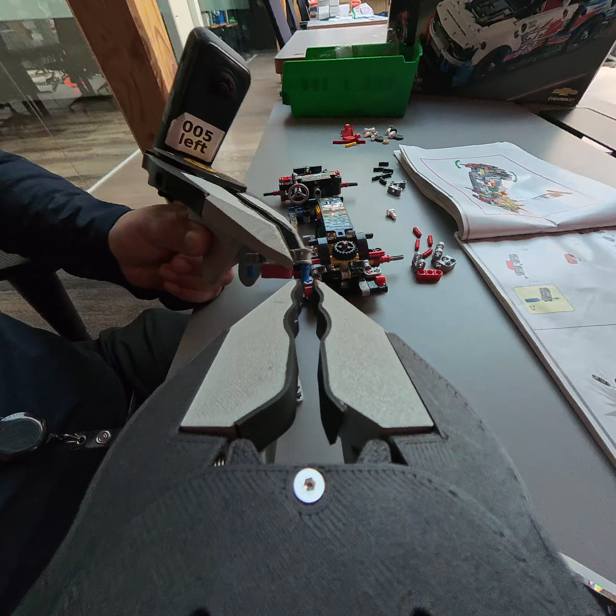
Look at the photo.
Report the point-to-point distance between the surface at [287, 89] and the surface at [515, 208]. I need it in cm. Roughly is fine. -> ~55 centimetres
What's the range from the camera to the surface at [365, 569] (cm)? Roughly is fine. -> Somewhere near 4 centimetres.
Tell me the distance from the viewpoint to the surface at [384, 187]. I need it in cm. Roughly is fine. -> Around 38 centimetres.
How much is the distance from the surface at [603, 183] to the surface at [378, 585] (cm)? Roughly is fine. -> ~49 centimetres
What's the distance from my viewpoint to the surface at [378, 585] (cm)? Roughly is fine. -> 4 centimetres, roughly.
